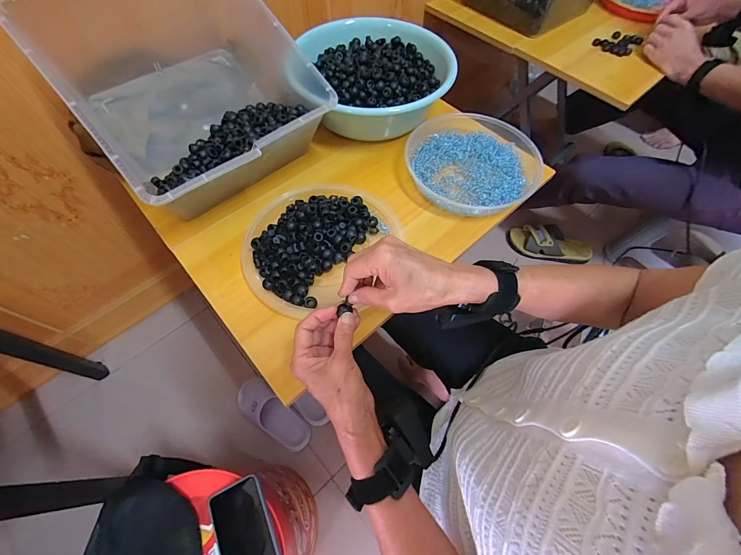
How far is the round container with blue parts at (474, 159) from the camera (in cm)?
56.8
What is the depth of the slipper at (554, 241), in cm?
109.0
